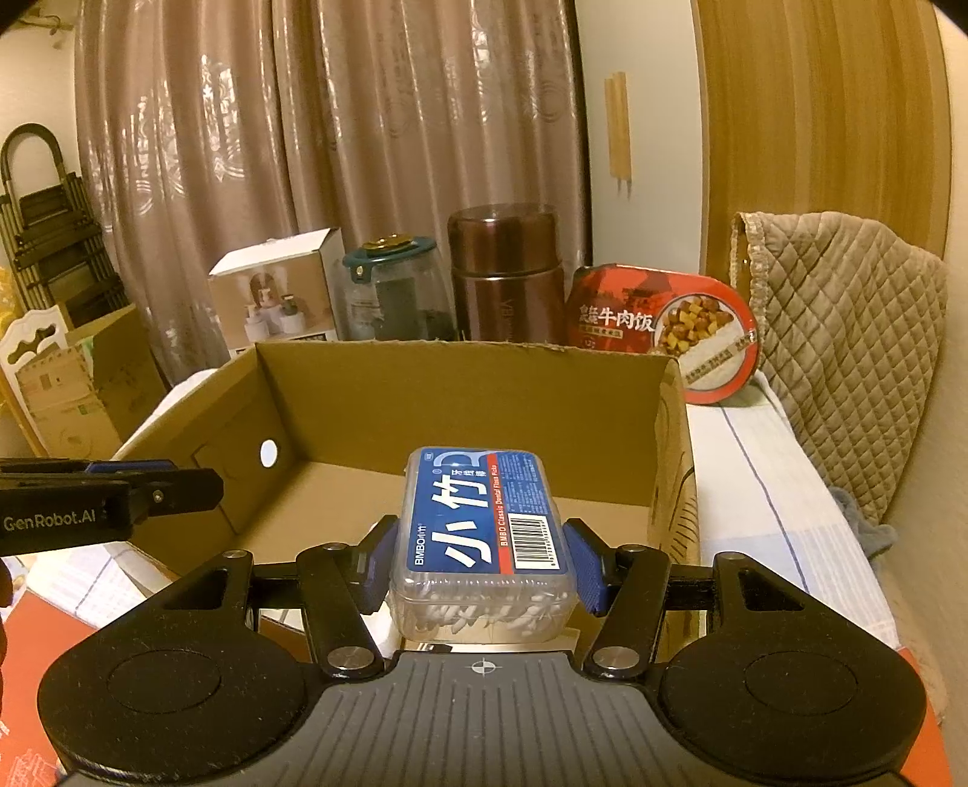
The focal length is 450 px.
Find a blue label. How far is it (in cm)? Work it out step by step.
Pixel: (482, 507)
Endpoints: (413, 509), (552, 514)
Apparent span = sqrt((552 - 413)^2 + (514 - 509)^2) = 139 px
Actual span: about 4.2 cm
Distance from the camera = focal length * actual span / apparent span = 450 * 4.2 / 139 = 13.6 cm
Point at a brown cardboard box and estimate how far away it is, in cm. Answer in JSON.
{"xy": [344, 411], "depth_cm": 36.8}
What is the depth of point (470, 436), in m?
0.340
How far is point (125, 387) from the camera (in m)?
0.910
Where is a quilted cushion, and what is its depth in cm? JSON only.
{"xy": [848, 304], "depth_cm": 42.4}
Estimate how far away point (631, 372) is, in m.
0.272
